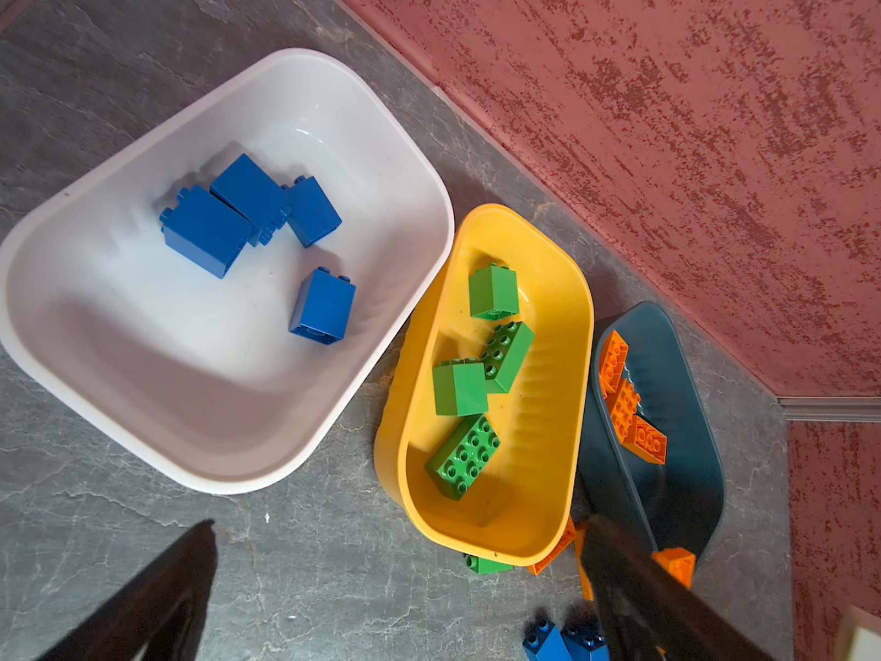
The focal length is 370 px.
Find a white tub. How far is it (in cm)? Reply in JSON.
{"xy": [47, 298], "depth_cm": 18.6}
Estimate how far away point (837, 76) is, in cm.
28.9
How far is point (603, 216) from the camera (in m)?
0.490
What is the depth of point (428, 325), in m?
0.265
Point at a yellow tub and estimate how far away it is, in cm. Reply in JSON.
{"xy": [561, 372], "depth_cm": 34.7}
